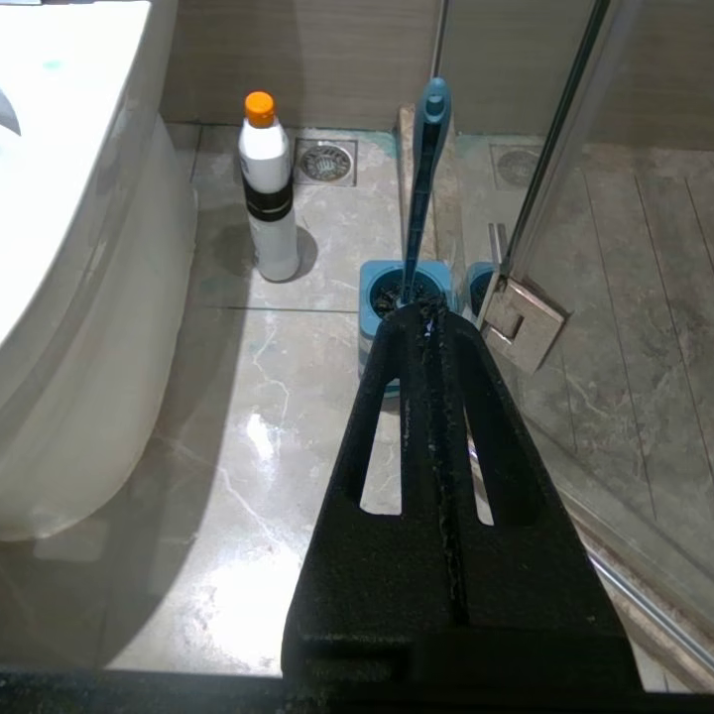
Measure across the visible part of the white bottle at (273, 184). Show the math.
True size ≈ 5.6 cm
Endpoints: (245, 189), (292, 182)
Size in the image = sqrt((292 - 245)^2 + (189 - 182)^2) = 48 px
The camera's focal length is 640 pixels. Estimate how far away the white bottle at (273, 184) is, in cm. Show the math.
Distance = focal length * true size / size in the image = 640 * 5.6 / 48 = 74.7 cm
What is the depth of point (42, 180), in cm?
44.1
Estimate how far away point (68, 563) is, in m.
0.70
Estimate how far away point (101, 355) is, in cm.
67.6
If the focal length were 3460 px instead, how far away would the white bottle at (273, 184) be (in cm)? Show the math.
Distance = focal length * true size / size in the image = 3460 * 5.6 / 48 = 403.7 cm
